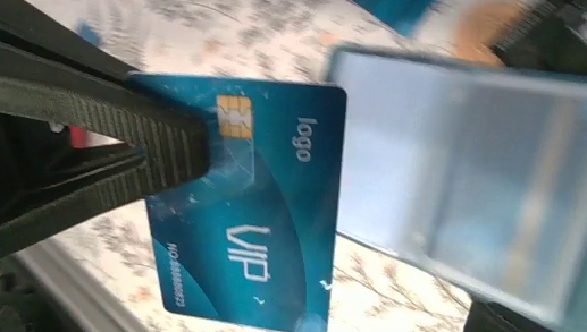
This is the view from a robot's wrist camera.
[INFO] the spot at (94, 224) z-depth: 43.0 cm
[INFO] viewer distance to the spot at (427, 326): 25.2 cm
[INFO] the spot at (308, 25) camera distance: 30.3 cm
